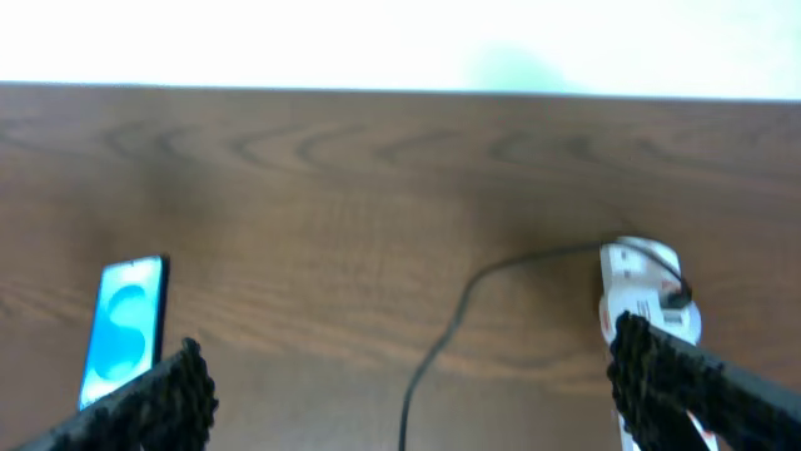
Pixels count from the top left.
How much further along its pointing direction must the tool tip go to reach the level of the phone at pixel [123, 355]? 245mm.
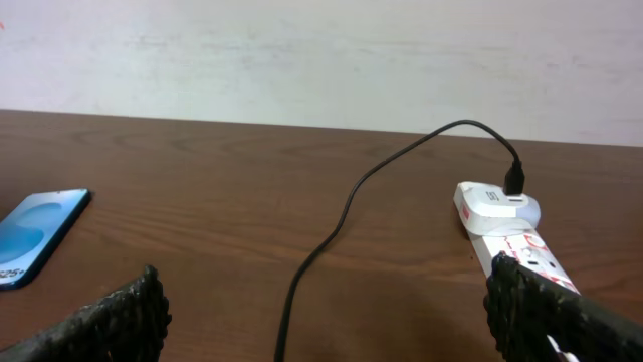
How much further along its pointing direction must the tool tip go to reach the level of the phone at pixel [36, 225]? 233mm.
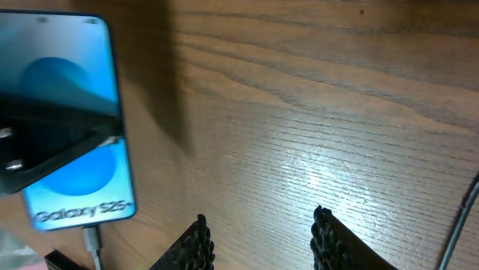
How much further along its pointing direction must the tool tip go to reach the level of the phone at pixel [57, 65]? 109mm.
